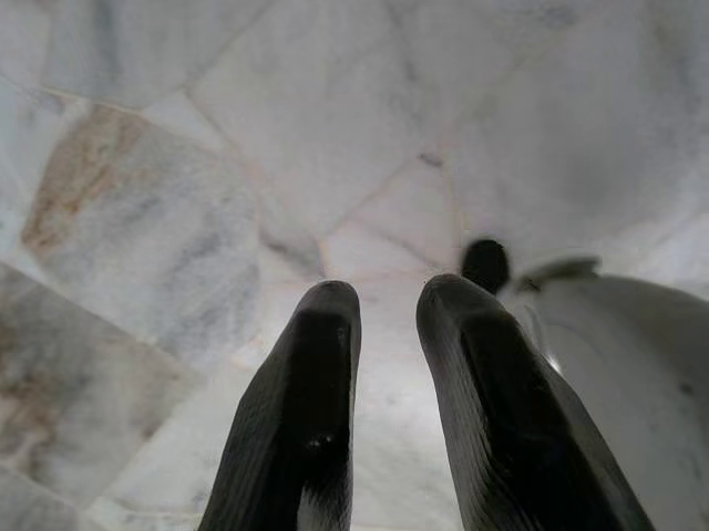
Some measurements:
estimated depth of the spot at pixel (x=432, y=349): 10.2 cm
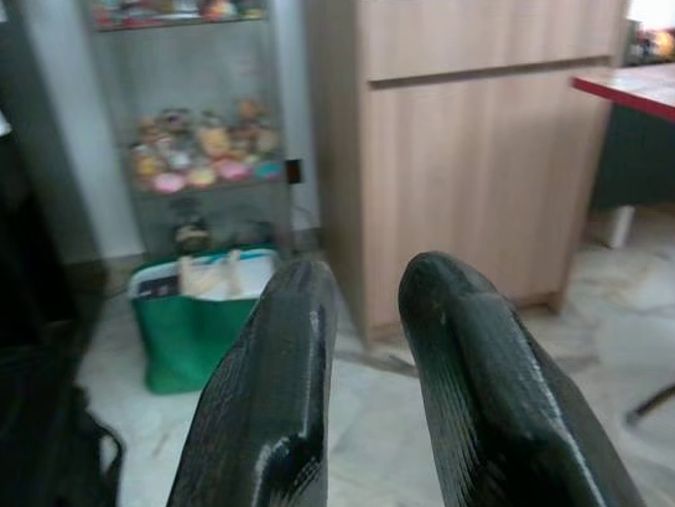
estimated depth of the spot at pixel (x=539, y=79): 100.9 cm
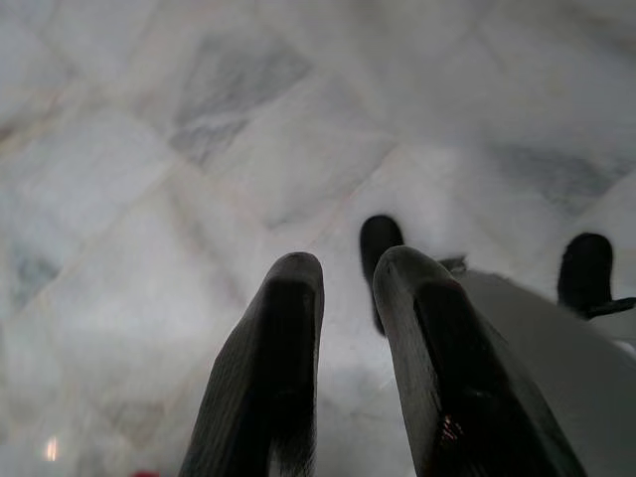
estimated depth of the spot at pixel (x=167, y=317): 70.7 cm
